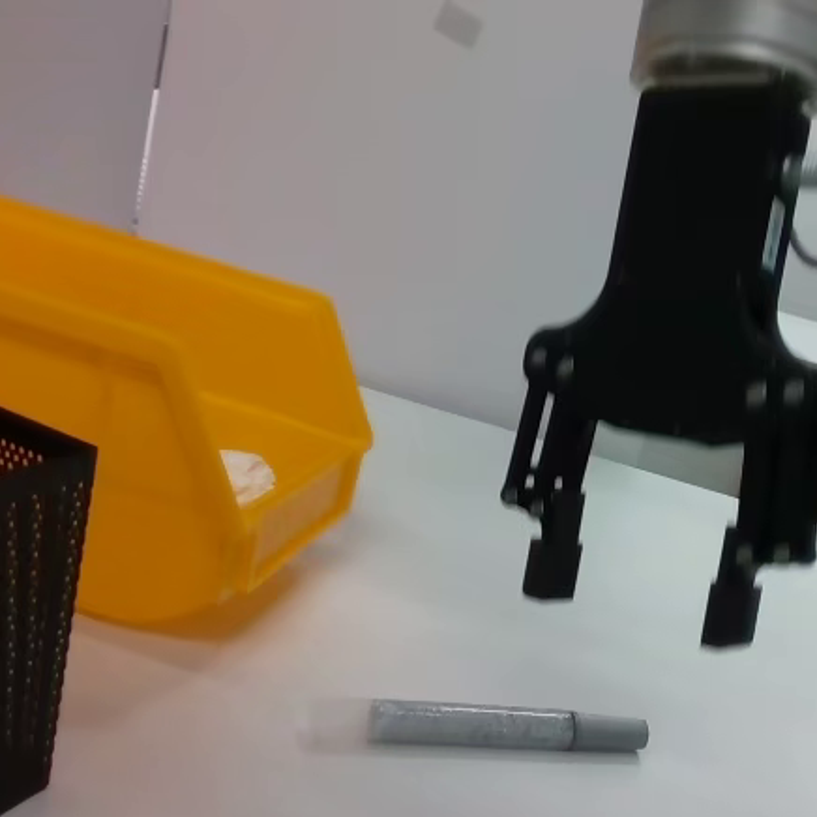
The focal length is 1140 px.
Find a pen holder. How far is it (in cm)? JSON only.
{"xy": [25, 621], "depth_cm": 30.3}
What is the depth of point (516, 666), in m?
0.48
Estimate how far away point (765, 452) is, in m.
0.33
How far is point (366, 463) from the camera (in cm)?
67.5
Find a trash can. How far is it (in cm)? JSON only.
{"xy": [148, 431], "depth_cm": 40.1}
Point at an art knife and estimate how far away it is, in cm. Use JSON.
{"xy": [506, 724], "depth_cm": 42.1}
